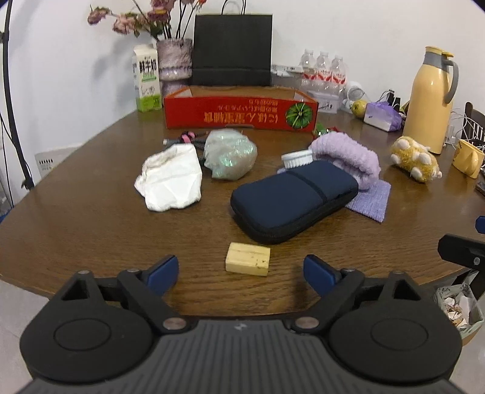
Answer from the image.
Provide the 3D position vector of the navy pouch in the camera's frame, axes x right, y down, z forward, in centimetres. Answer: (4.5, -0.3, 19.9)
